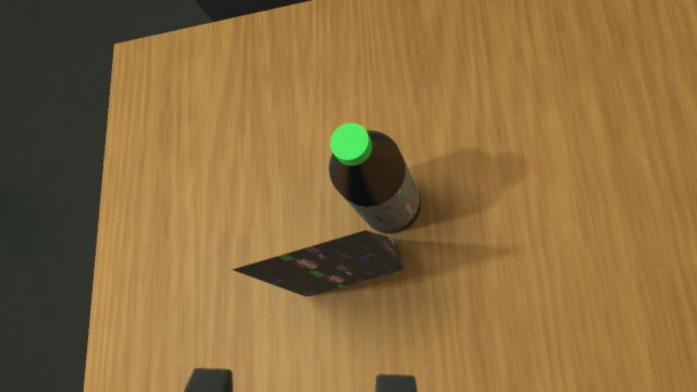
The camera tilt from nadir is 23°.
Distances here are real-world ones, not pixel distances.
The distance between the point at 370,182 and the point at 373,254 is 6.4 cm.
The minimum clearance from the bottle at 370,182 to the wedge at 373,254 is 0.6 cm.
